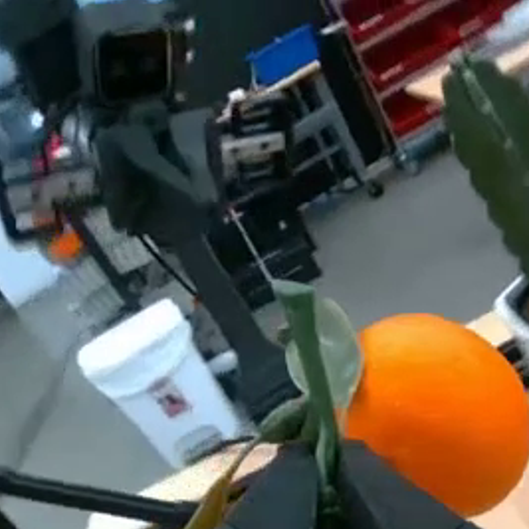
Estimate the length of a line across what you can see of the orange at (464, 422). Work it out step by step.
Real size ~ 4.0 cm
Opposite edges: (360, 349), (526, 465)
Size in pixels = sqrt((526 - 360)**2 + (465 - 349)**2) = 203 px
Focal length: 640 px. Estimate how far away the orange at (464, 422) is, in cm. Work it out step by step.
Depth = focal length * real size / size in pixels = 640 * 4.0 / 203 = 12.6 cm
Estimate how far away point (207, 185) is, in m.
0.33
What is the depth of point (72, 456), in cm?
321.7
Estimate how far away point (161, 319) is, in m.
2.45
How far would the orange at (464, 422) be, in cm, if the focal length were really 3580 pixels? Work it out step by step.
Depth = focal length * real size / size in pixels = 3580 * 4.0 / 203 = 70.5 cm
